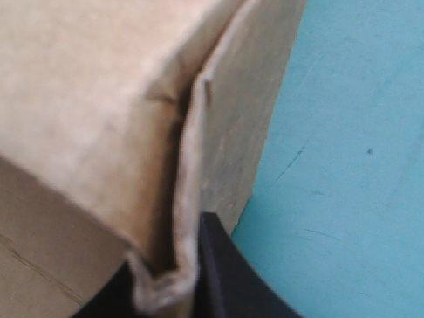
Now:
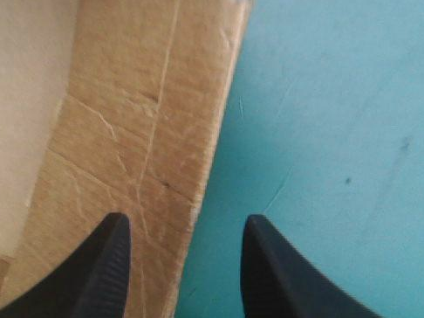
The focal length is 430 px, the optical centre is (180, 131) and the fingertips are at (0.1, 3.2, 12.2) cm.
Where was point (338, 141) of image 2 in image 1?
[360, 114]
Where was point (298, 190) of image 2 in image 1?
[318, 157]
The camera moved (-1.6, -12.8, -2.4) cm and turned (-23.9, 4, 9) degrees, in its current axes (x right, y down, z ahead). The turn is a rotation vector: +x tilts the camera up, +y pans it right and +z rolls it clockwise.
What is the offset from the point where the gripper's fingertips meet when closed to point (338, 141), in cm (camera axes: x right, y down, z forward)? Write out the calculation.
Same point in image 1: (360, 114)
Lens distortion: small
Without the rotation = (360, 114) rotated by (23.9, -4, -9) degrees = (325, -106)
Shift in y = -106 - 141 = -247 px
Pixels from centre = -106 - 131 = -237 px
Depth = (focal length · move down - pixels from centre · move ahead) / shift = (430 · (-12.8) - (-237) · (-2.4)) / (-247) = (-5504 - 568.8) / (-247) = -6072.8 / (-247) = 24.6 cm
Right of the camera = (x - centre x) · depth / focal length = (338 - 180) · 24.6 / 430 = 9.0 cm
Down from the camera = (y - centre y) · depth / focal length = (141 - 131) · 24.6 / 430 = 0.6 cm
Offset = (right, down, depth) - fingertips = (9.0, 0.6, 24.6) - (0.1, 3.2, 12.2) = (8.9, -2.6, 12.4) cm
Between the fingers? no
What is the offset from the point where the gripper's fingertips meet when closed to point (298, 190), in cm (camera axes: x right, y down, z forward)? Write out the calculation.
Same point in image 1: (318, 157)
Lens distortion: small
Without the rotation = (318, 157) rotated by (23.9, -4, -9) degrees = (282, -49)
Shift in y = -49 - 190 = -239 px
Pixels from centre = -49 - 131 = -180 px
Depth = (focal length · move down - pixels from centre · move ahead) / shift = (430 · (-12.8) - (-180) · (-2.4)) / (-239) = (-5504 - 432) / (-239) = -5936 / (-239) = 24.8 cm
Right of the camera = (x - centre x) · depth / focal length = (298 - 180) · 24.8 / 430 = 6.8 cm
Down from the camera = (y - centre y) · depth / focal length = (190 - 131) · 24.8 / 430 = 3.4 cm
Offset = (right, down, depth) - fingertips = (6.8, 3.4, 24.8) - (0.1, 3.2, 12.2) = (6.7, 0.2, 12.6) cm
Between the fingers? no
